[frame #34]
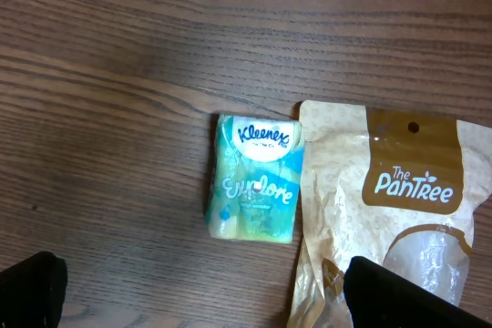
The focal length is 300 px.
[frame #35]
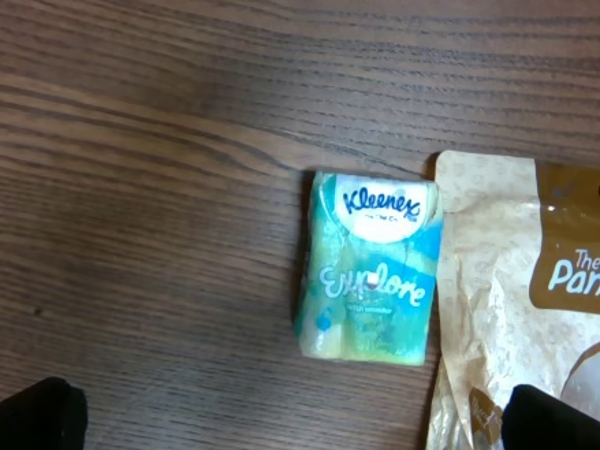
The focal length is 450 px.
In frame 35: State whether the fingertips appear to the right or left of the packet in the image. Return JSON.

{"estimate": "left"}

